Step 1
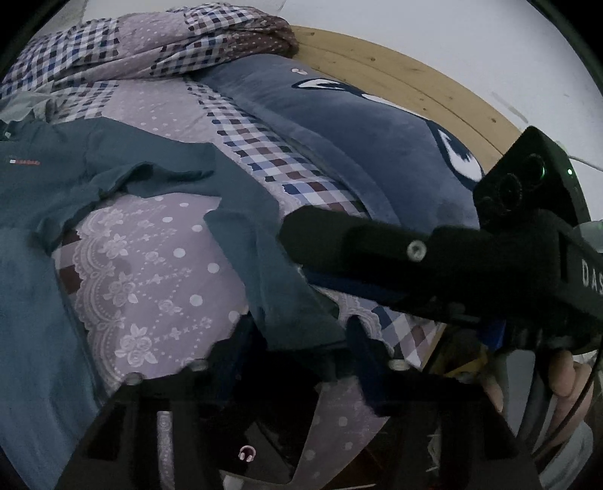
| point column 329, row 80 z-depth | 46 cm |
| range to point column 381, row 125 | 32 cm |
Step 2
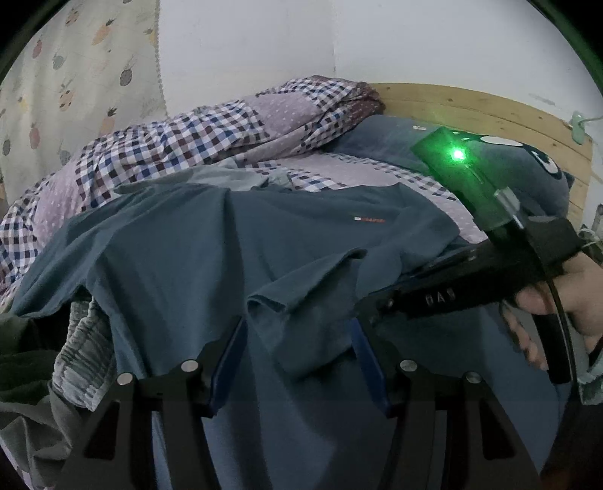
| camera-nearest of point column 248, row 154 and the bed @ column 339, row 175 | the bed @ column 339, row 175 |
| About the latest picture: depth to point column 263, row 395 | 14 cm |
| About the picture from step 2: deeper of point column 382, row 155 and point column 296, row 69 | point column 296, row 69 |
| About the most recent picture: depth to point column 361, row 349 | 9 cm |
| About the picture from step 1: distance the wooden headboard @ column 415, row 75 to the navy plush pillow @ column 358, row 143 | 47 cm |
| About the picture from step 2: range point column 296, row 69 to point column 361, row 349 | 149 cm |
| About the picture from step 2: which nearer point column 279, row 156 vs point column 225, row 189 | point column 225, row 189 |
